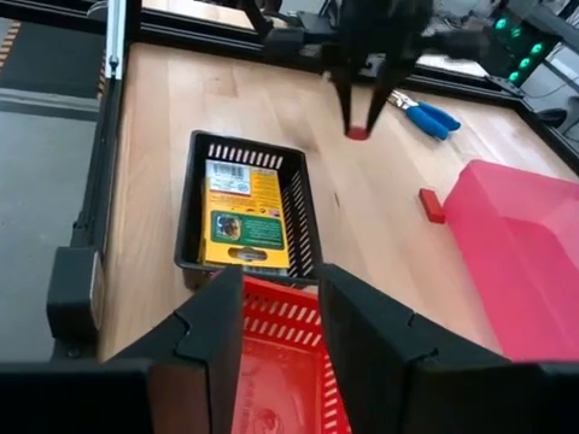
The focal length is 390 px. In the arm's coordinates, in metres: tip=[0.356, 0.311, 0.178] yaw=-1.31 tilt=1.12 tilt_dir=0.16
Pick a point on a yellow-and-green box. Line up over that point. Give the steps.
Yellow-and-green box: at (241, 217)
Spot straight below the gripper: below the image
Error right in the image ~ 0.017 m
Error up in the image ~ 0.167 m
Image right, in the arm's axes = (cos(yaw), sin(yaw)) = (cos(-1.31), sin(-1.31)) = (0.258, -0.966)
Image up, in the arm's axes = (-sin(yaw), cos(yaw)) = (0.966, 0.258)
Move = error right * image right + error up * image up = 0.017 * (0.258, -0.966) + 0.167 * (0.966, 0.258) = (0.166, 0.027) m
New position = tip + move = (0.356, 0.311) + (0.166, 0.027) = (0.522, 0.338) m
Length of the move = sqrt(0.166**2 + 0.027**2) = 0.168 m
Lined up before the move (within 0.02 m)? 0.168 >= 0.02, so no
